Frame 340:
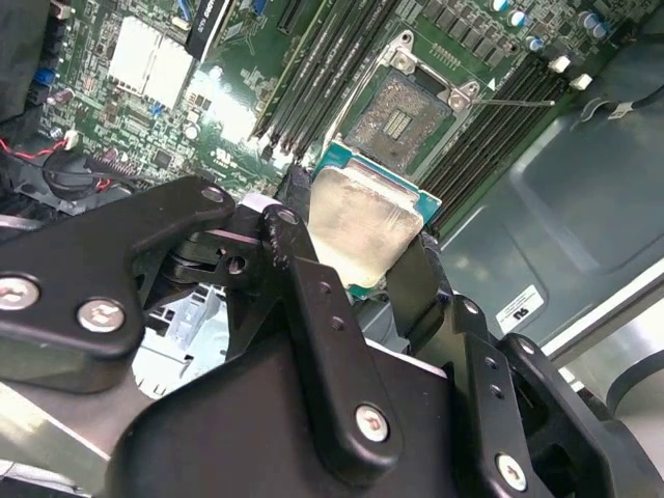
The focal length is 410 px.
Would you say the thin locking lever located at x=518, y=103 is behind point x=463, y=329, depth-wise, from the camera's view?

yes

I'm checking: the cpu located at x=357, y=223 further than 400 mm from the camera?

no

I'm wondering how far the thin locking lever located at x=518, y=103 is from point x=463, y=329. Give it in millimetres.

roughly 225 mm

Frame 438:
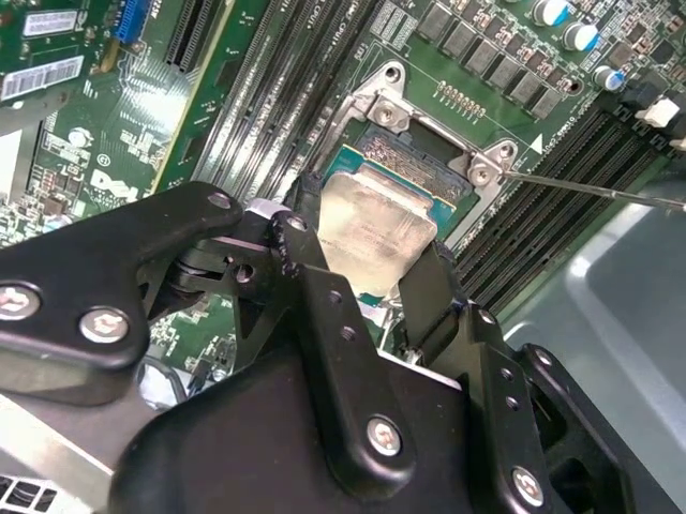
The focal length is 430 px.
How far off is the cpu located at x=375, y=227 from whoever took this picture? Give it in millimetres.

roughly 145 mm

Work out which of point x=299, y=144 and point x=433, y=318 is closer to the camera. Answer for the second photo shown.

point x=433, y=318

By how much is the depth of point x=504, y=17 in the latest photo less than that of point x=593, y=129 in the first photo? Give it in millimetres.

112 mm

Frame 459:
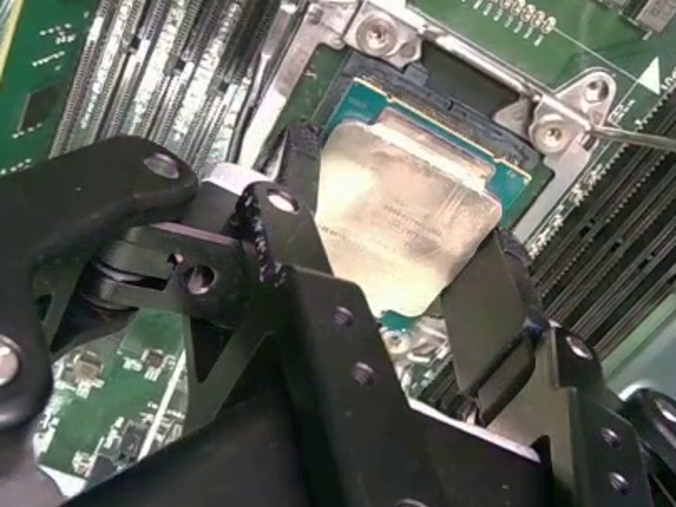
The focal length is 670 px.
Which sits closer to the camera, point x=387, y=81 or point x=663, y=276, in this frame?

point x=387, y=81

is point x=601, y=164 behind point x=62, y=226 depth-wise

yes

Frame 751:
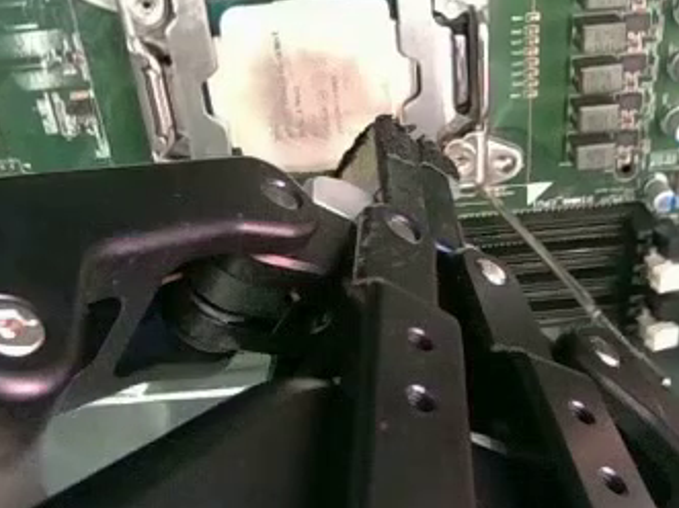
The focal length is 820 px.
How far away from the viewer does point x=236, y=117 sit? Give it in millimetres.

roughly 194 mm

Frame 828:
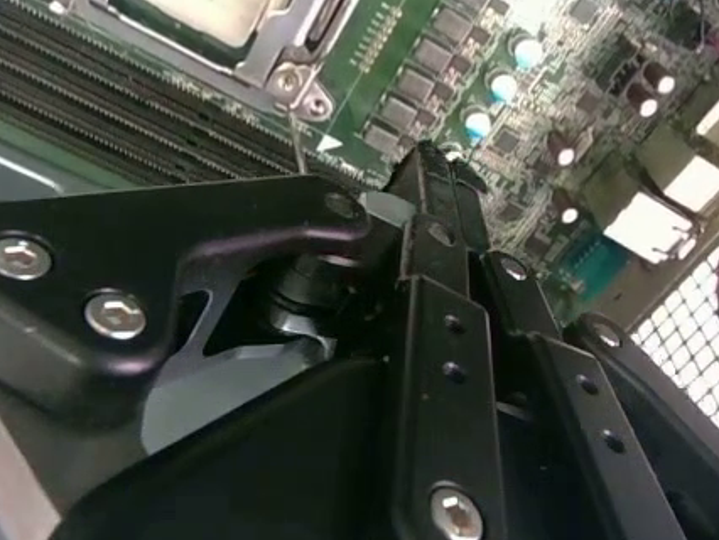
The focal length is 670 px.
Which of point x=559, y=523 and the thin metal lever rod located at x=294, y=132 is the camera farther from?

the thin metal lever rod located at x=294, y=132

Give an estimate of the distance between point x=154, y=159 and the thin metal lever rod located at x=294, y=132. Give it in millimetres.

roughly 48 mm

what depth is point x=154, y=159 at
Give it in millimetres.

roughly 220 mm

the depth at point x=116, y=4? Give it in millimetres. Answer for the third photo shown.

roughly 139 mm

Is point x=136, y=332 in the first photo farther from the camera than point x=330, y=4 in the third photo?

no

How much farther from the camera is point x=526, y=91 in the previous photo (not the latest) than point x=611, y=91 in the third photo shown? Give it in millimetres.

49 mm

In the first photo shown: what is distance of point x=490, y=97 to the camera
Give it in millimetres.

roughly 276 mm

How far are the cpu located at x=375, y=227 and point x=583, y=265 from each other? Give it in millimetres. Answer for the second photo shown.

roughly 113 mm

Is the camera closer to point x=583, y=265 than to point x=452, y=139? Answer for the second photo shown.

no

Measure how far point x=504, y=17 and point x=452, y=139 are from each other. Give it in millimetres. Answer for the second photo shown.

roughly 43 mm

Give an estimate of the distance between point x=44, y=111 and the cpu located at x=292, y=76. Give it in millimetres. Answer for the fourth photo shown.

roughly 64 mm

